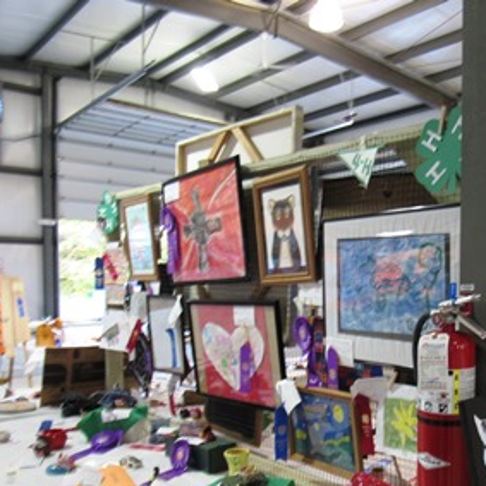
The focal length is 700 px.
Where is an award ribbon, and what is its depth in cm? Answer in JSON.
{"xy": [102, 443], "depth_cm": 236.6}
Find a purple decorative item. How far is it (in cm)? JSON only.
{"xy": [170, 239], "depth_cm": 262.1}
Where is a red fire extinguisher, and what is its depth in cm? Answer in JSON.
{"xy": [443, 409], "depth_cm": 171.7}
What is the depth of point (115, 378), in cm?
299.1
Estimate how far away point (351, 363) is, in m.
2.106
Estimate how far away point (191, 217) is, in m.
2.526
